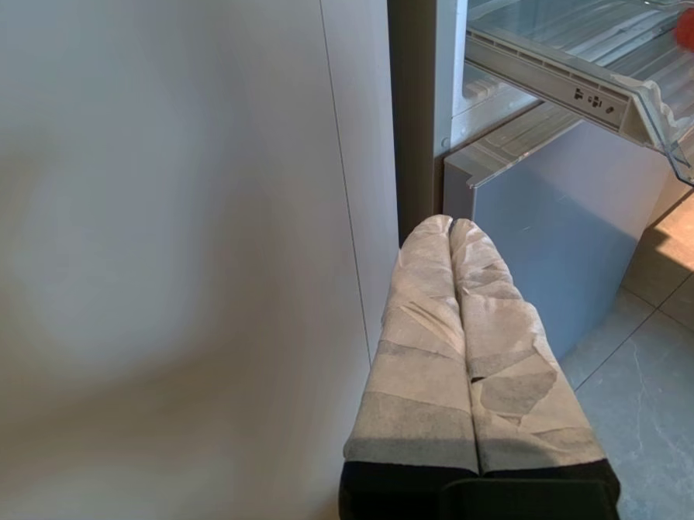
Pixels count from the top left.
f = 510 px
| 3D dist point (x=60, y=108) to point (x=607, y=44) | 57.8 centimeters. |
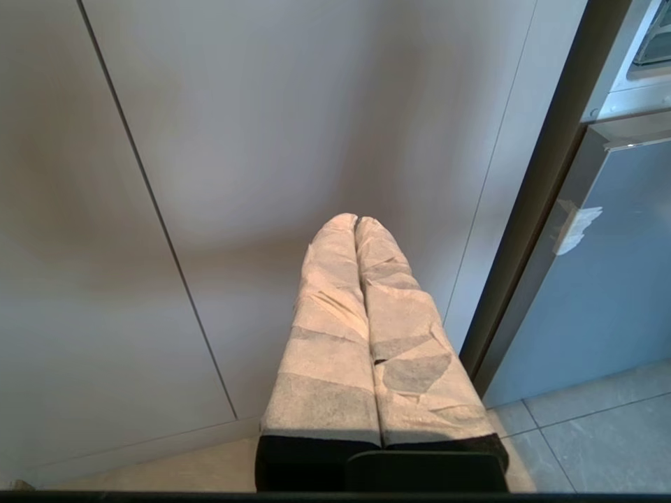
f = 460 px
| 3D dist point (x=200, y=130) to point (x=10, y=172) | 19.7 centimeters. |
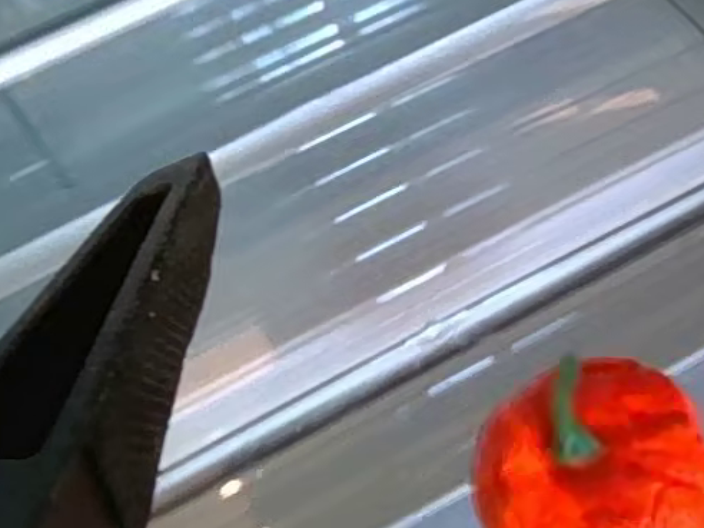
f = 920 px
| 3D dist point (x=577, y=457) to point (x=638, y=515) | 2.4 centimeters. |
